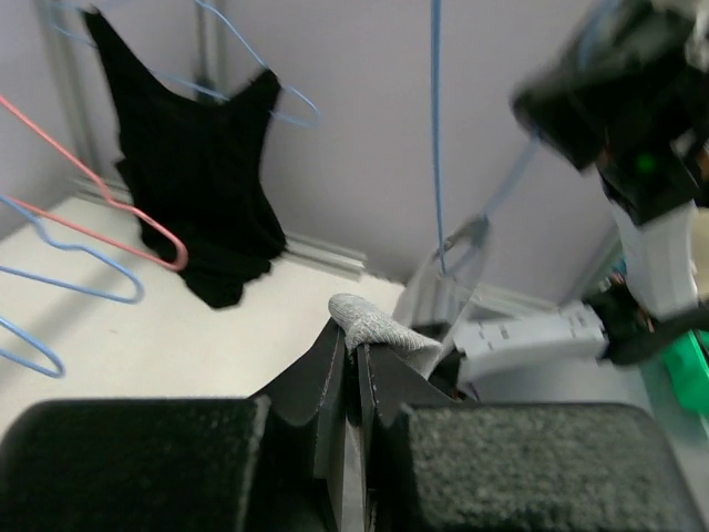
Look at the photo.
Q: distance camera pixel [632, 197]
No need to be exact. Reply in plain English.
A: The camera sees pixel [632, 197] at a depth of 371mm.
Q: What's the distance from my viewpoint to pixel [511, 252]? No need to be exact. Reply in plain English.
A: Seen from the camera, pixel [511, 252] lies at a depth of 796mm.
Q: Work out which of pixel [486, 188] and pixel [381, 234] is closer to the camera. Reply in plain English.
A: Between pixel [486, 188] and pixel [381, 234], the one more in the foreground is pixel [486, 188].
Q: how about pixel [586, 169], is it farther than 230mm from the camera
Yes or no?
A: Yes
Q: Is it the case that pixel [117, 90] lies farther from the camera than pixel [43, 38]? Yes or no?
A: No
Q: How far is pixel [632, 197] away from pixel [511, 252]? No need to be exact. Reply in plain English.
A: Pixel [632, 197] and pixel [511, 252] are 428mm apart.
